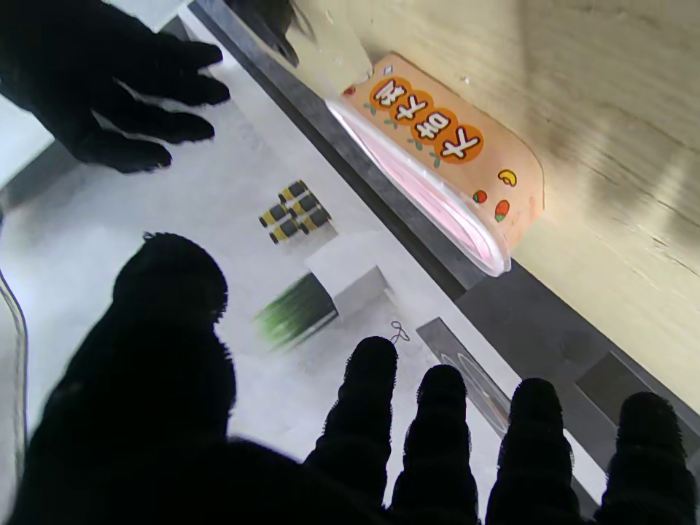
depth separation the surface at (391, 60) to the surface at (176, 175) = 56.0 cm
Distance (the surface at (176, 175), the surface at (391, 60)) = 66.2 cm
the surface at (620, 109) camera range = 12.1 cm
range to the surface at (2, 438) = 67.2 cm
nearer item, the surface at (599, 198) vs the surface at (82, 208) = the surface at (599, 198)
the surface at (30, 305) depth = 77.8 cm
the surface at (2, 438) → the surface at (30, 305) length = 22.4 cm
